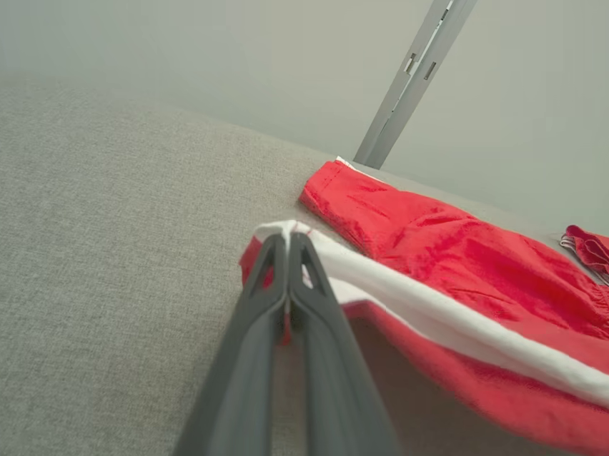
(1) what is distance of the surface at (290, 441) to the camera
Report lengths in inches.
Solution: 6.7
(2) Please report the distance between the lens and the surface at (68, 416). Report lengths in inches.
Solution: 5.5
(3) Does the surface at (70, 142) lie beyond 20 inches of the camera?
Solution: No.
(4) Does the surface at (134, 31) appear closer to the camera than the surface at (520, 107) in this picture?
Solution: Yes.
(5) So is the surface at (195, 54) further from the camera than 33 inches, would you say?
Solution: No.
